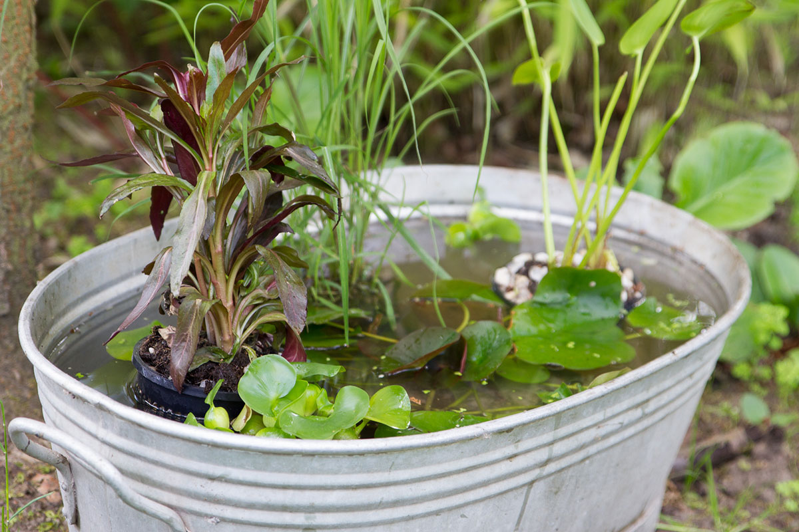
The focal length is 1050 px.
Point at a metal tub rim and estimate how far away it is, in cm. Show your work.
Position in the image: (376, 444)
Opposite edges: (40, 372), (728, 327)
Apparent size = sqrt((728 - 40)^2 + (372 - 327)^2) = 689 px
Actual size ≈ 59.0 cm
Distance = focal length * actual size / apparent size = 1050 * 59.0 / 689 = 89.9 cm
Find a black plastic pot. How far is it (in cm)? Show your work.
Position in the image: (172, 399)
Opposite edges: (136, 381), (237, 415)
Apparent size = sqrt((237 - 136)^2 + (415 - 381)^2) = 107 px
Actual size ≈ 10.3 cm
Distance = focal length * actual size / apparent size = 1050 * 10.3 / 107 = 101.1 cm
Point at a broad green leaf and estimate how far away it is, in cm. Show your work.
Position in the image: (190, 230)
Opposite edges: (172, 293), (206, 172)
Apparent size = sqrt((206 - 172)^2 + (293 - 172)^2) = 126 px
Actual size ≈ 10.8 cm
Distance = focal length * actual size / apparent size = 1050 * 10.8 / 126 = 90.0 cm
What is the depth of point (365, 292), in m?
1.333
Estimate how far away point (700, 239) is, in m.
1.388
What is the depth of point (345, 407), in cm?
96.4
